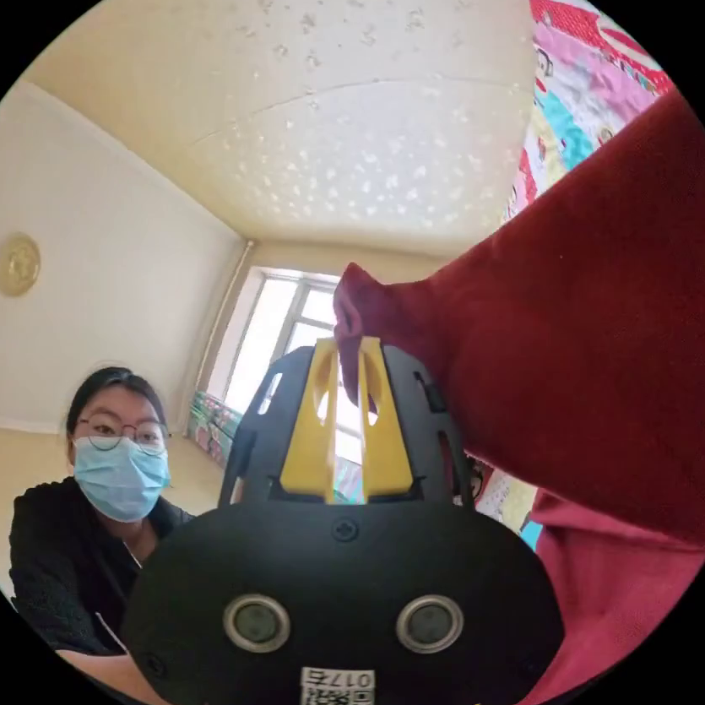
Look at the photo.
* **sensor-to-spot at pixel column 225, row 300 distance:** 222 cm.
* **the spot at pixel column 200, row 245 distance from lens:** 187 cm.
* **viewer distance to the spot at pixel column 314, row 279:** 211 cm.
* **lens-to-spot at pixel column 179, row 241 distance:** 165 cm.
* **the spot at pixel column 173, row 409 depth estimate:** 218 cm.
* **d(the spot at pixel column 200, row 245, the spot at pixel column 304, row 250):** 105 cm.
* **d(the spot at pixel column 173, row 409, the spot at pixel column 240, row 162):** 253 cm.
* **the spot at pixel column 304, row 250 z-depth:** 205 cm.
